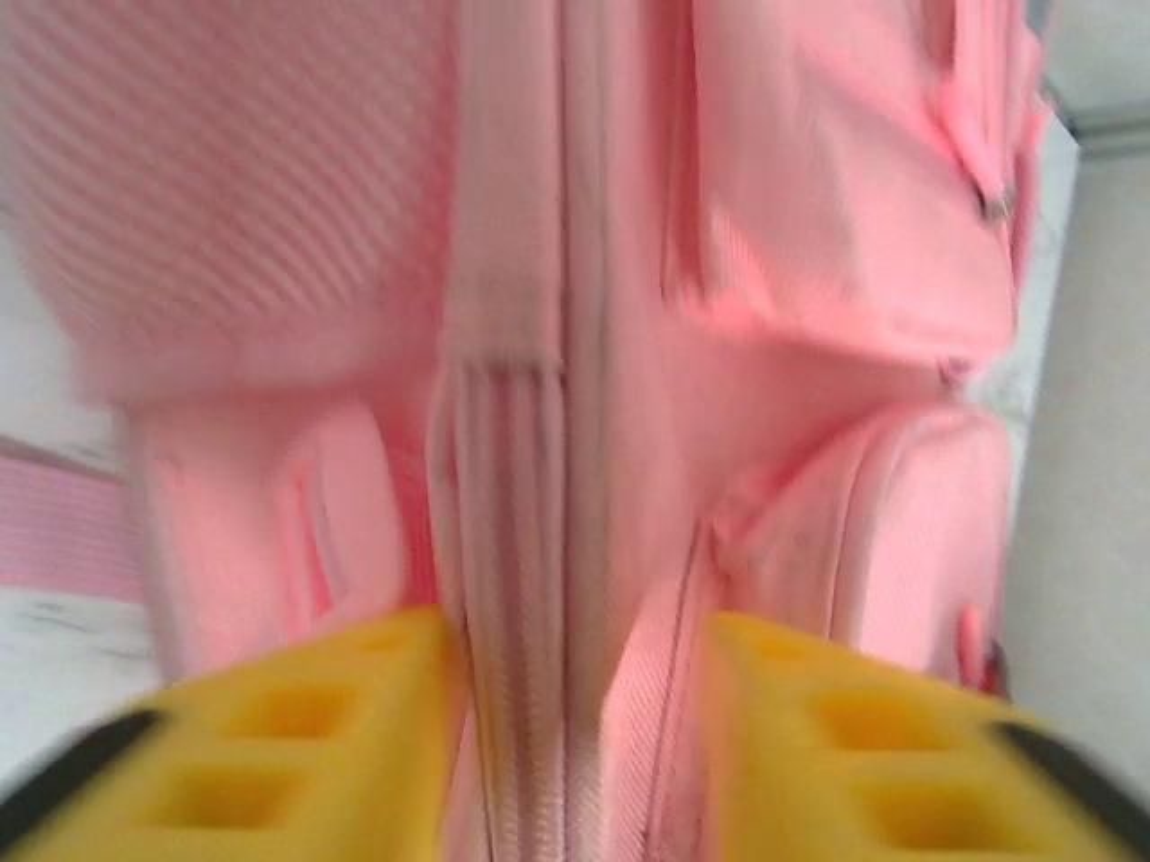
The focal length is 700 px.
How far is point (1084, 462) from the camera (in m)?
0.585
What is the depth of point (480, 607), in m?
0.080
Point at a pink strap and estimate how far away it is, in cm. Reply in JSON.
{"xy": [65, 537], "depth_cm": 14.4}
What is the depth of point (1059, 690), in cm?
59.5
